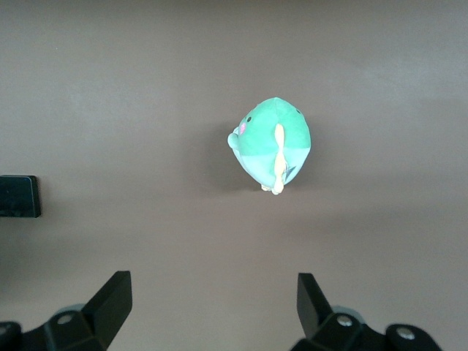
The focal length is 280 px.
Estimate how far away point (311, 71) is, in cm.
52.4
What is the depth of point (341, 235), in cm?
56.5
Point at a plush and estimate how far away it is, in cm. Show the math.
Location: (270, 142)
Edges: (246, 170), (302, 114)
Size in pixels = √((302 - 246)² + (170 - 114)²) = 79 px
Actual size ≈ 11.0 cm
Depth = focal length × actual size / size in pixels = 280 × 11.0 / 79 = 39.0 cm
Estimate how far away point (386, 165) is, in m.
0.545
